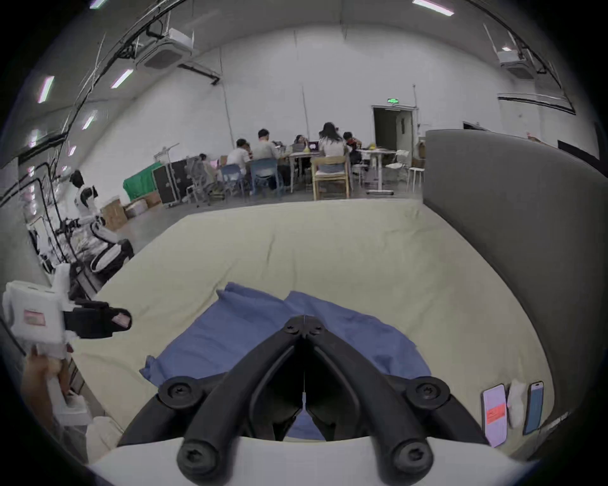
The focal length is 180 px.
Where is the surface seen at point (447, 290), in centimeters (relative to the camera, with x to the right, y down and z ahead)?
(44.9, 14.9, 43.5)

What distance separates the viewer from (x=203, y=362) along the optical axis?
1.125 ft

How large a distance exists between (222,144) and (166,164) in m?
2.26

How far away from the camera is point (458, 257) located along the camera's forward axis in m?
0.55

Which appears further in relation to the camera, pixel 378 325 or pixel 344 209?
pixel 344 209

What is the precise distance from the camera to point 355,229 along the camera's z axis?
2.743ft

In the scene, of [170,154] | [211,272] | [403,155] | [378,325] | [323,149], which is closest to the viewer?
[378,325]

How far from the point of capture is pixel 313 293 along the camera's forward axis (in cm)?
53.0

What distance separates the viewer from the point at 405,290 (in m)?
0.48

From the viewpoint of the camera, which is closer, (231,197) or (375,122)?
(231,197)

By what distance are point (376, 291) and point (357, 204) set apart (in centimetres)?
76.1

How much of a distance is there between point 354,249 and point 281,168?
2.93 meters

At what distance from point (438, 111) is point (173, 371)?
25.651ft

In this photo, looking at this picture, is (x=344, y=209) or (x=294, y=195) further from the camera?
(x=294, y=195)

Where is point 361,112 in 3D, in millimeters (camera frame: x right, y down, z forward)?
(1805, -4081, 4455)

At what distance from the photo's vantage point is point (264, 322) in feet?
1.42

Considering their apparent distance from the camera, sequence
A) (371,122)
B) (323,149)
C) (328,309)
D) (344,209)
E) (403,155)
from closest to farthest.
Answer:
(328,309)
(344,209)
(323,149)
(403,155)
(371,122)

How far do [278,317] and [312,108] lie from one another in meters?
6.02

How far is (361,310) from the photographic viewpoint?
0.45 metres

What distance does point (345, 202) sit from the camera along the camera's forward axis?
1.20 meters

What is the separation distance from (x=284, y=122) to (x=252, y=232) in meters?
5.44

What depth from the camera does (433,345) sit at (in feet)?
1.02

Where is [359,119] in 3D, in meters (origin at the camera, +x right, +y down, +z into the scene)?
(1.742, -3.868, 4.595)
